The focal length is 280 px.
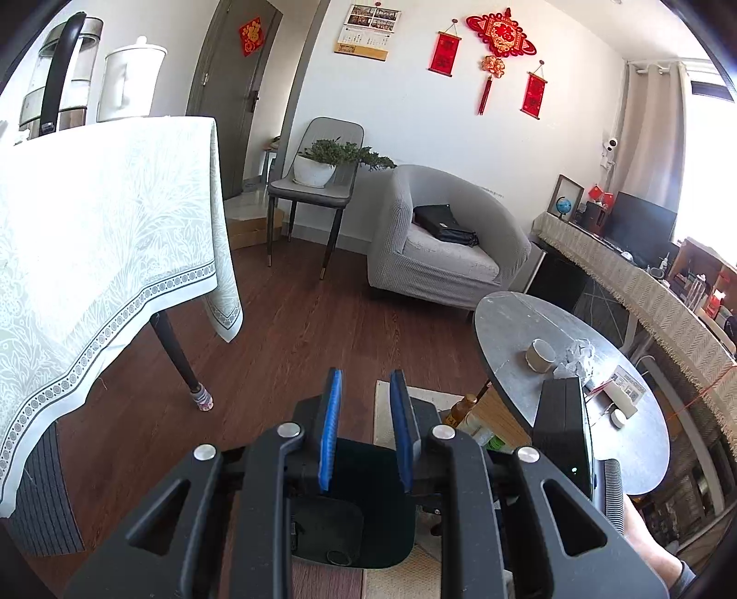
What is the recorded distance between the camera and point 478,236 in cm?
142.6

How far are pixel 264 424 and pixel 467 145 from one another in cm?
174.9

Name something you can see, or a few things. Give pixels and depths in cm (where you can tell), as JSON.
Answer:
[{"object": "grey armchair", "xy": [442, 244], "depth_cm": 123.7}, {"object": "plant", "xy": [330, 152], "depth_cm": 117.1}, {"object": "white patterned cloth", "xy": [92, 239]}, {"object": "round grey table", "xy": [516, 318], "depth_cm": 44.7}]

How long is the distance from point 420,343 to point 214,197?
3.271 feet

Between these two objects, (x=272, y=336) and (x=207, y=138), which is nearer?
(x=207, y=138)

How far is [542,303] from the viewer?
555 mm

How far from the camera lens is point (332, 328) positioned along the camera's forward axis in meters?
1.148

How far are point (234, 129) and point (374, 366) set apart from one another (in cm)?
235.3

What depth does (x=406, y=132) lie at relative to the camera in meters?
1.446

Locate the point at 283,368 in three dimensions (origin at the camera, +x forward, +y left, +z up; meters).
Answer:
(0.900, 0.276, -0.209)

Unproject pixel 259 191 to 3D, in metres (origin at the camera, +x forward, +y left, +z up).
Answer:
(2.733, 1.156, 1.233)

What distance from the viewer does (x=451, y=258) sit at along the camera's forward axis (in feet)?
3.888

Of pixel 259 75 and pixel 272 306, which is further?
pixel 259 75

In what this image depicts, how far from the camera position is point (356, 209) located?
1.701m

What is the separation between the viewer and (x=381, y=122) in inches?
56.09

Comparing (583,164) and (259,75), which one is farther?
(259,75)

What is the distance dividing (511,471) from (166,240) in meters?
0.438

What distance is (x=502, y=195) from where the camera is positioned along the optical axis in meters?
1.580
